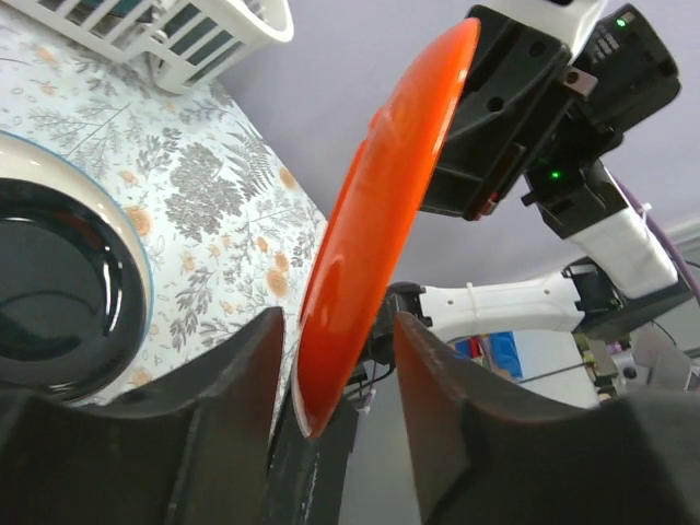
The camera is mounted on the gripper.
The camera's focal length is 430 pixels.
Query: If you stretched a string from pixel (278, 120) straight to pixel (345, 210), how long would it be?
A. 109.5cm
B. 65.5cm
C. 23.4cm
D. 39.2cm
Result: B
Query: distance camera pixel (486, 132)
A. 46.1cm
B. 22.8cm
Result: B
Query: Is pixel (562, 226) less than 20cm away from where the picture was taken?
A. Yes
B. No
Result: B
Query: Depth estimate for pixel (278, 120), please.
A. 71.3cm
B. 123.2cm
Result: A
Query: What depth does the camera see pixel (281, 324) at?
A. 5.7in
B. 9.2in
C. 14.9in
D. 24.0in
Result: A
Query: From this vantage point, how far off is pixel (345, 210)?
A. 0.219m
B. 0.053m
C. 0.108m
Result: C
